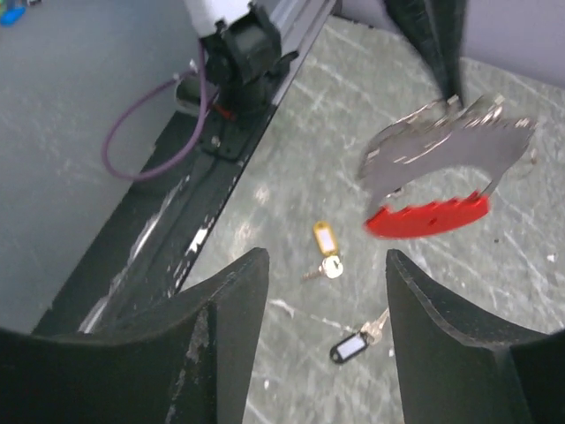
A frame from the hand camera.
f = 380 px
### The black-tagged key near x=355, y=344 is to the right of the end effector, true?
yes

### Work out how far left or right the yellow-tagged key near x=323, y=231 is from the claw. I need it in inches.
Around 0.6 inches left.

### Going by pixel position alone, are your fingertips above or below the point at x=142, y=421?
In the image, the fingertips are above the point at x=142, y=421.

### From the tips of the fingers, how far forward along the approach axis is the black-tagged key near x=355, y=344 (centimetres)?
Looks like 8.3 centimetres.

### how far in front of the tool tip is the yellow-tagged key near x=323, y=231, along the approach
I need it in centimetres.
21.5 centimetres forward.

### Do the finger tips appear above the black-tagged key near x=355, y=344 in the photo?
Yes.

